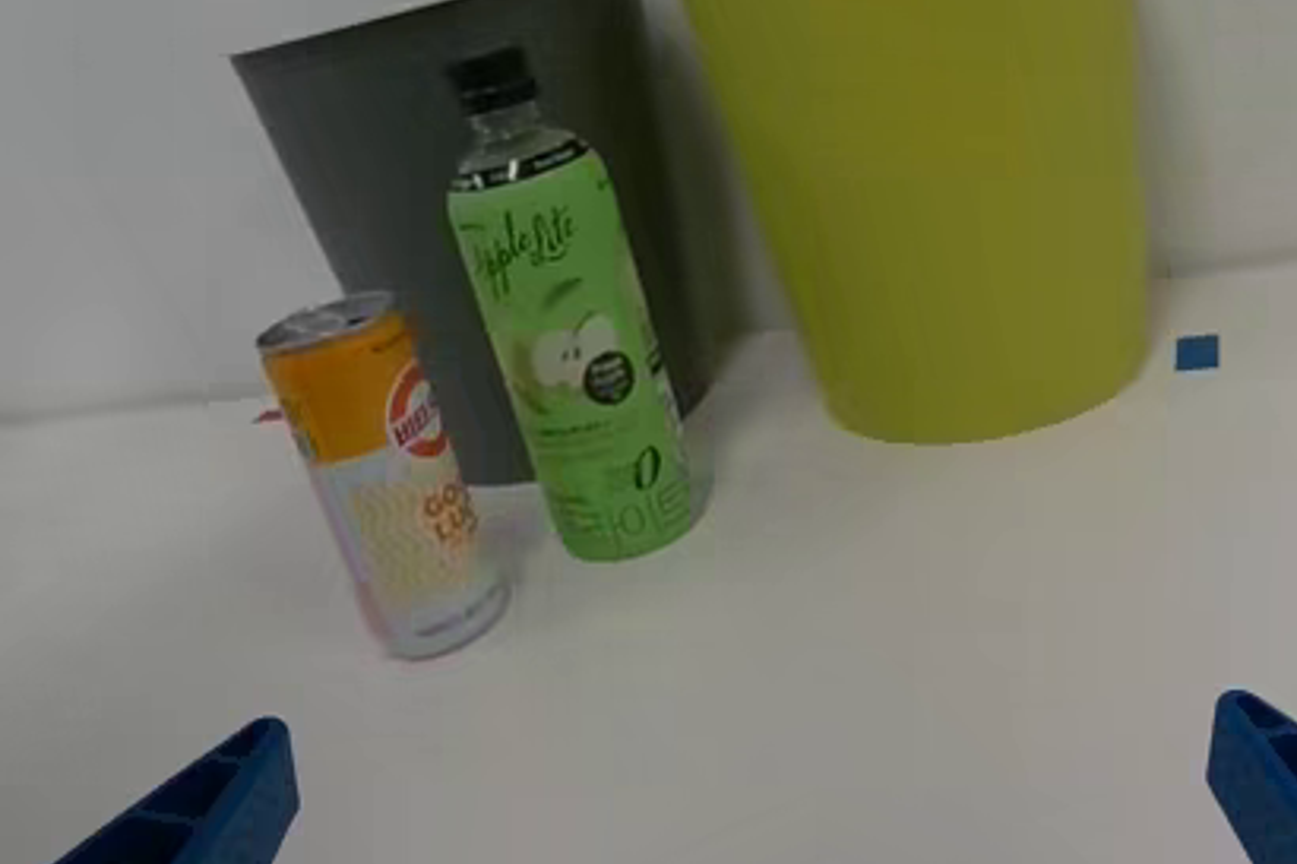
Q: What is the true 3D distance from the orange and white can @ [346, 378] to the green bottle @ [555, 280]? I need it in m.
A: 0.084
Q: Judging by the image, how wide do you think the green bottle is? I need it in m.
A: 0.061
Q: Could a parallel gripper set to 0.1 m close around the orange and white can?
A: Yes.
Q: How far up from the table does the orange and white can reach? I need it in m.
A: 0.132
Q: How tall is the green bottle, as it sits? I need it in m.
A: 0.196
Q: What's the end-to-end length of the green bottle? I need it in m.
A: 0.204
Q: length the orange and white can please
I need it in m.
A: 0.138
